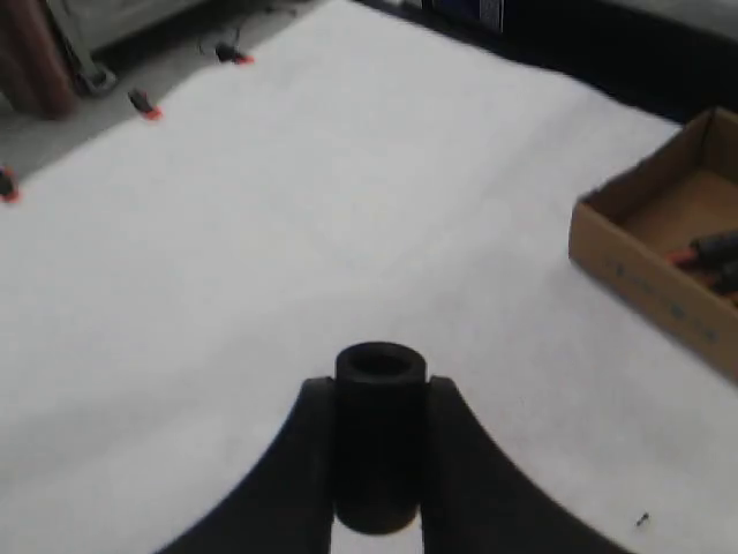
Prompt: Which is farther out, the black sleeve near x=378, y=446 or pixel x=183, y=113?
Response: pixel x=183, y=113

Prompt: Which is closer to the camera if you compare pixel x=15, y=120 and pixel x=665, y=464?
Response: pixel x=665, y=464

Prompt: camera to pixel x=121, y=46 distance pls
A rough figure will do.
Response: roughly 244 cm

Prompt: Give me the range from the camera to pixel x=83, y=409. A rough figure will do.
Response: roughly 40 cm

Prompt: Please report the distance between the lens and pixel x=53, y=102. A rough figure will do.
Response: roughly 221 cm

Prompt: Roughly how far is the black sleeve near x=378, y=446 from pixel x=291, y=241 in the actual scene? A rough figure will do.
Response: roughly 38 cm

